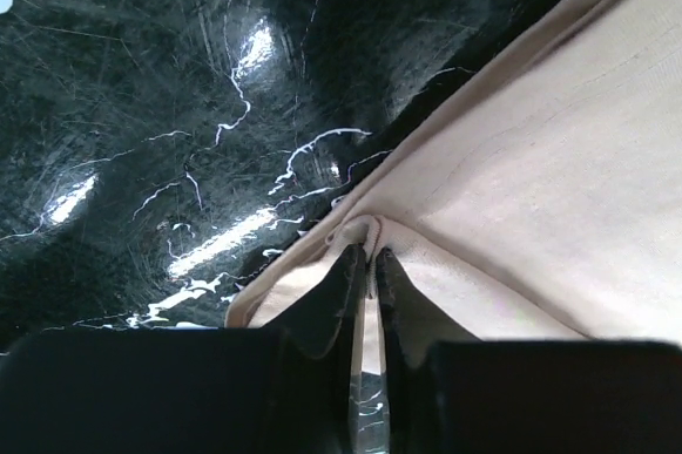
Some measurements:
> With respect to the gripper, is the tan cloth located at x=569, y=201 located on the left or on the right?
Right.
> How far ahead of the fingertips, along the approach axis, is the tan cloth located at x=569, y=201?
About 0.6 in.
